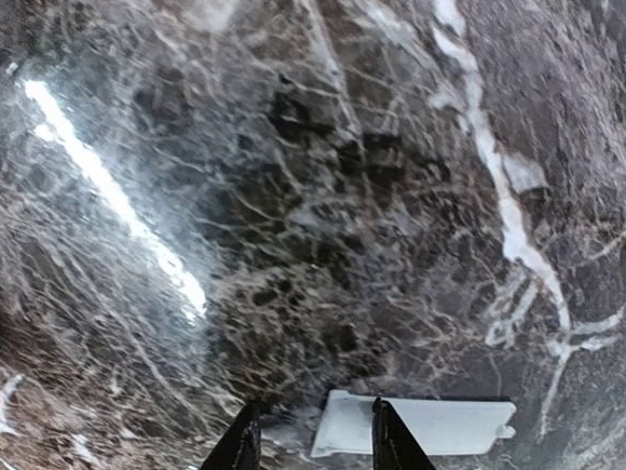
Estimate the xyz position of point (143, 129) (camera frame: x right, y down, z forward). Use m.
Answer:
(-0.036, -0.022, 0.070)

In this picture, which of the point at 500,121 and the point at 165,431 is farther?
the point at 165,431

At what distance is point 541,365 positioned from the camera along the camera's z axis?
94 mm

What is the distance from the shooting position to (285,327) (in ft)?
0.28

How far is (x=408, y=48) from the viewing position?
66 mm

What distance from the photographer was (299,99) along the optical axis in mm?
69

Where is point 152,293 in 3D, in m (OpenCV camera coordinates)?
(-0.038, 0.014, 0.082)

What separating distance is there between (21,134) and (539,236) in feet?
0.43

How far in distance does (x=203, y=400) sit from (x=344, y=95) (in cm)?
8.6

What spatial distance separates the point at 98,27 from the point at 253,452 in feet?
0.34

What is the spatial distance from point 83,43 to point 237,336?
0.08 m

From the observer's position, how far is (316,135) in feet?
0.24

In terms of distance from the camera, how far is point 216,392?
0.304ft

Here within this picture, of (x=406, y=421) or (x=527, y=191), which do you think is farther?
(x=406, y=421)

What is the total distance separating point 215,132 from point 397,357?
0.07 metres

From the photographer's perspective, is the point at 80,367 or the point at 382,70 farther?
the point at 80,367

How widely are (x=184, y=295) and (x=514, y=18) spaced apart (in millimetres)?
99

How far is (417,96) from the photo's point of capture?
0.228 feet

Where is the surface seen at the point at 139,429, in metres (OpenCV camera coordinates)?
(-0.056, 0.062, 0.099)

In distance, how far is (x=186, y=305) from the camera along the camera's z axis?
3.29 inches

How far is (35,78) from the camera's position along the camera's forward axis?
6.5 centimetres
